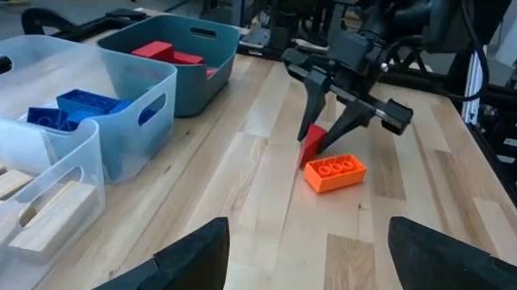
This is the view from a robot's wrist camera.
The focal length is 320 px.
[request] Sliding the smooth red block at 316,132 away from the blue brick at 78,100? Push it left or right, as the camera sees it?
[reply] Right.
[request] Which side of the blue brick at 78,100, right or left in the camera view, faces away from the smooth red block at 316,132?
[reply] Left.
